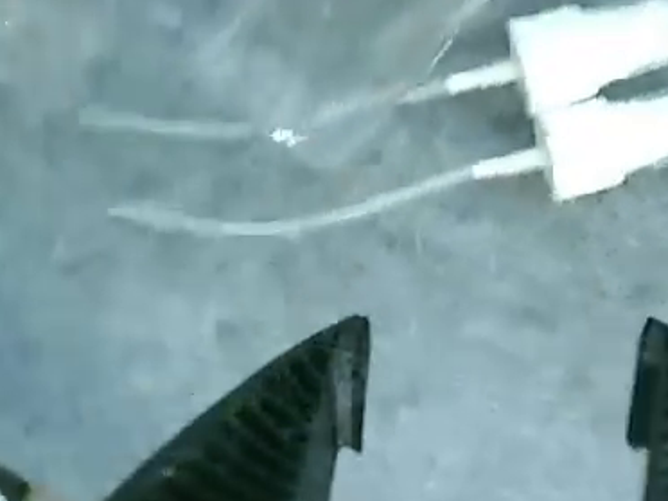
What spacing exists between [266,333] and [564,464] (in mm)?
95

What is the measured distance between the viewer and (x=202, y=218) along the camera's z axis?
0.212 meters

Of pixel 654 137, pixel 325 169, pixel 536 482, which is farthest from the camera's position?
pixel 536 482

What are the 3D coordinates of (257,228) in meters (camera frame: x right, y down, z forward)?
(-0.019, -0.006, 0.213)

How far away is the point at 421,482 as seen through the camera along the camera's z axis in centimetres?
24.0

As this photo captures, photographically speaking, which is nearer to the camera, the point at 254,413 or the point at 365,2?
the point at 254,413

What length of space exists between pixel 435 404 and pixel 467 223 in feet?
0.180

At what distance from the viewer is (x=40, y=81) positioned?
0.665ft

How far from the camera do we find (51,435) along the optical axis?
0.237 metres

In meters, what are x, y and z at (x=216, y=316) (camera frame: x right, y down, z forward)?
(-0.031, 0.017, 0.222)

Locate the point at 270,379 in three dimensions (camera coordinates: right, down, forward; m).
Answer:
(-0.008, 0.017, 0.112)

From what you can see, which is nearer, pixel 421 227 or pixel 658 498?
pixel 658 498

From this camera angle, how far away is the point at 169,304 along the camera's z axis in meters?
0.221

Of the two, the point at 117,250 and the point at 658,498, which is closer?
the point at 658,498

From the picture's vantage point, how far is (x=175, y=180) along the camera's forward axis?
20.9 cm

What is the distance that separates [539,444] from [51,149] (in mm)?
153

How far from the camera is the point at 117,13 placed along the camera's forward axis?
19.6 cm

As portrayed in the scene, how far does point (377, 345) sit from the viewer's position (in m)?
0.224

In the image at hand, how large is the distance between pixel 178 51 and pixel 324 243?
59 mm

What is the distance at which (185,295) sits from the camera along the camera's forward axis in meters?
0.220

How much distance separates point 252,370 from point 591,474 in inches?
4.07

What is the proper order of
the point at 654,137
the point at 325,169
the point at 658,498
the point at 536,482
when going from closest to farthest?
1. the point at 658,498
2. the point at 654,137
3. the point at 325,169
4. the point at 536,482

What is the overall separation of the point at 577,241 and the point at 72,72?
13.3cm
